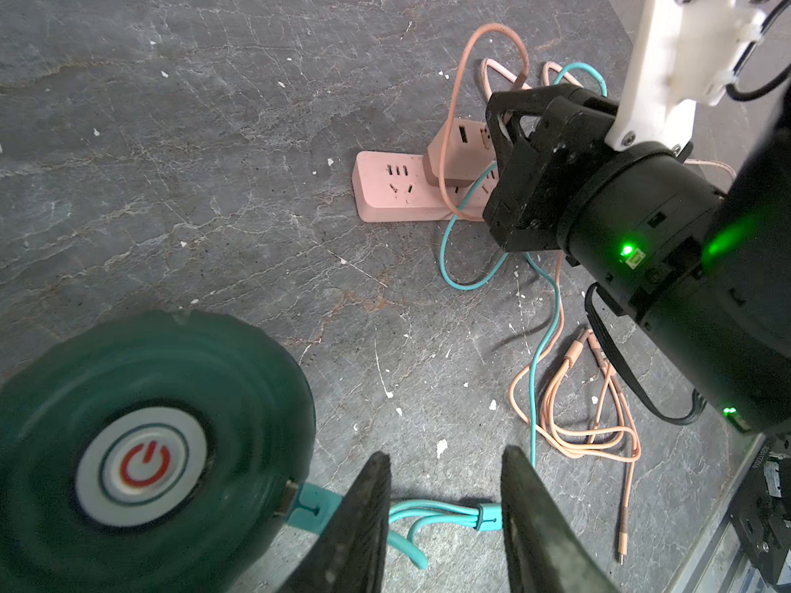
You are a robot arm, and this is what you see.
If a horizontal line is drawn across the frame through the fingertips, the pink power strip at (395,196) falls above it.
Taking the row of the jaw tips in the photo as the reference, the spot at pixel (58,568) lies below it.
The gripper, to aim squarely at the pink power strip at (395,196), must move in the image up.
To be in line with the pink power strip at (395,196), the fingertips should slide 4cm left.
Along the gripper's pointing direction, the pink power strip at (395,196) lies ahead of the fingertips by 18cm.
